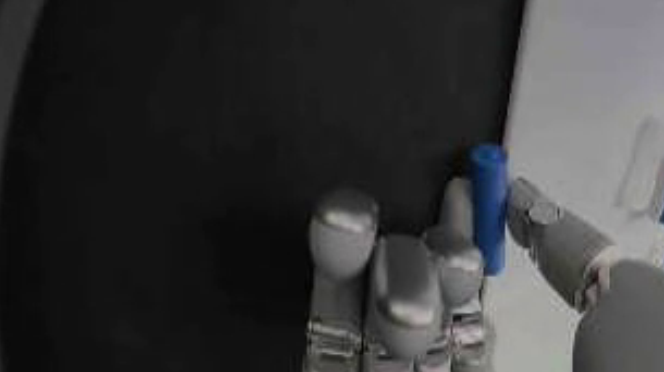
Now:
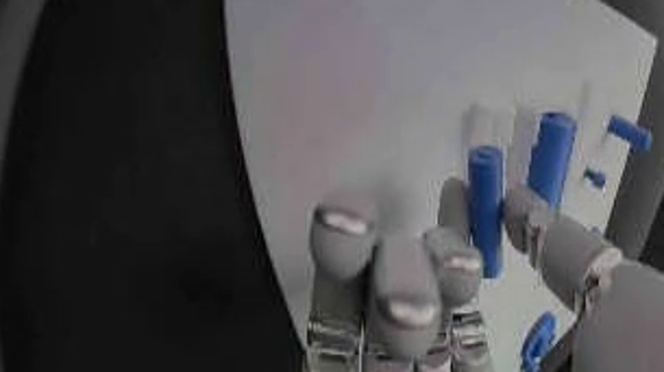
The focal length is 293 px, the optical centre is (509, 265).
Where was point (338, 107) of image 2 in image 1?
[568, 83]
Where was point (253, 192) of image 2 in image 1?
[484, 130]
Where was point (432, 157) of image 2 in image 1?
[612, 147]
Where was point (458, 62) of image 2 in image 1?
[644, 74]
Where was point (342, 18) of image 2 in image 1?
[587, 12]
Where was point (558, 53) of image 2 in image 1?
out of view
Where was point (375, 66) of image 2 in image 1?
[598, 59]
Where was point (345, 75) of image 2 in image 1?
[578, 58]
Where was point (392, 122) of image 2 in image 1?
[597, 109]
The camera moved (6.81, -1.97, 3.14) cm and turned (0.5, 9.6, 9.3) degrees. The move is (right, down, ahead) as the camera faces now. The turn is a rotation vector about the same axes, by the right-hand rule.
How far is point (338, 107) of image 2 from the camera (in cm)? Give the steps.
Match in image 1: (568, 83)
Lens distortion: too large to triangulate
Depth ≈ 10.6 cm
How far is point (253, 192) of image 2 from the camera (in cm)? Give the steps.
Match in image 1: (484, 130)
Lens distortion: too large to triangulate
Depth ≈ 9.5 cm
